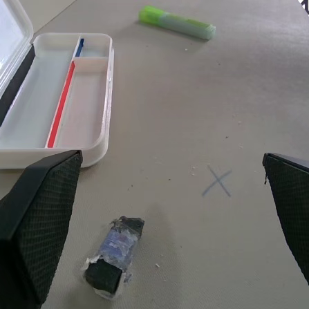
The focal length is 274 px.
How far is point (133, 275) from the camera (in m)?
0.145
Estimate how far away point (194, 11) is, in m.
0.451
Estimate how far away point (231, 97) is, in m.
0.275
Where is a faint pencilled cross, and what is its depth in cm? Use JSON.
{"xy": [217, 181], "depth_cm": 19.3}
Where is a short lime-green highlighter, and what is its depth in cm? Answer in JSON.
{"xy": [177, 24], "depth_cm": 37.5}
